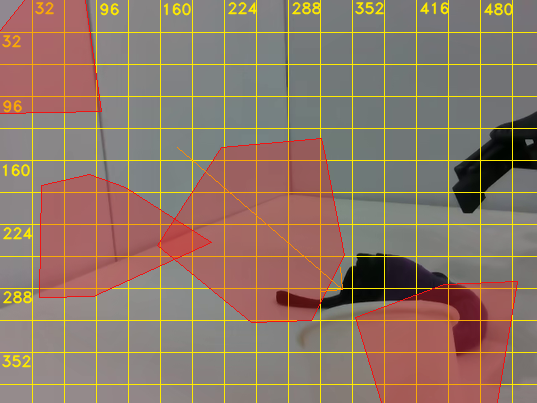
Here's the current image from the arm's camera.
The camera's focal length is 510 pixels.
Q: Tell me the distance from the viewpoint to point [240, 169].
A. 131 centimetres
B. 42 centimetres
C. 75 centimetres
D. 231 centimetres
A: C
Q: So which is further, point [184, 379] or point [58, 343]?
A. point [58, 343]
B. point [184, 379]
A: A
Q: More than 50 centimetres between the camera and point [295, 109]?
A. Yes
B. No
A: A
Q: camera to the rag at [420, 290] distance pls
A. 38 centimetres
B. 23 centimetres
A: A
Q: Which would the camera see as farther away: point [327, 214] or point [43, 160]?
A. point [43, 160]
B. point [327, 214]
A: B
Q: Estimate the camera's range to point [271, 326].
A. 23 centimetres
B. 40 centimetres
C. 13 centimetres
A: B
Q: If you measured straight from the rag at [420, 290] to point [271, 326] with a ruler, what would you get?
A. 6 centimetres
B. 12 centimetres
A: B
